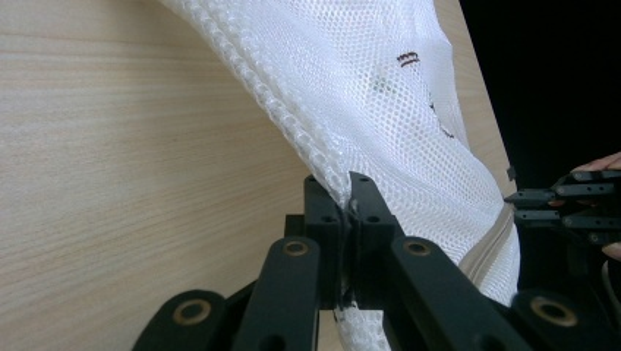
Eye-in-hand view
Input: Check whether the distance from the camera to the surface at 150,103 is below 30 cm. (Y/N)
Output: Y
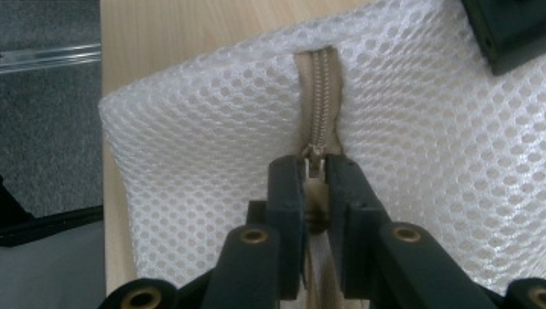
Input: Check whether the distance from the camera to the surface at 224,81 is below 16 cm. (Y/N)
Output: Y
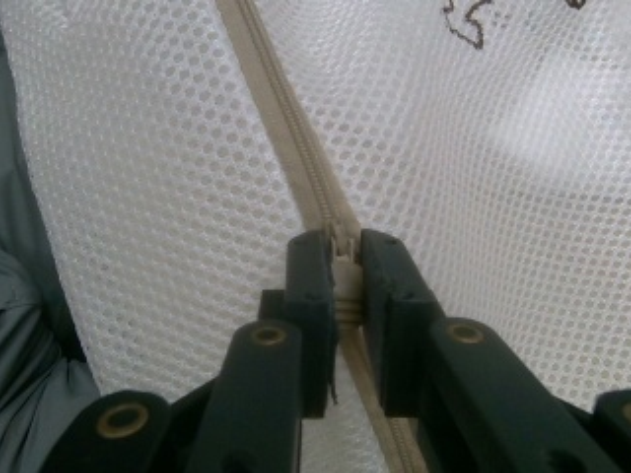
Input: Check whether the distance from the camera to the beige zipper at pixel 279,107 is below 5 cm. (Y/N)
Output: N
